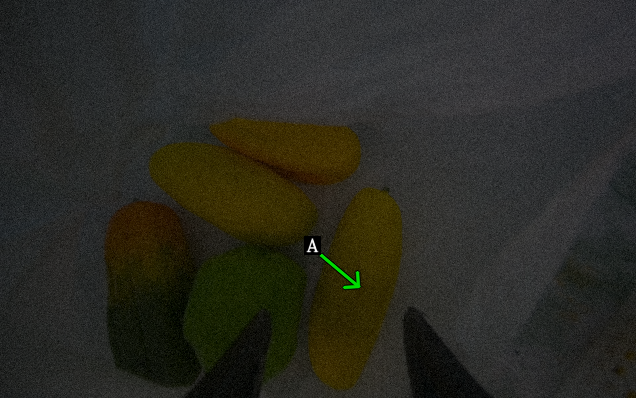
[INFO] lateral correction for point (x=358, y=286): right
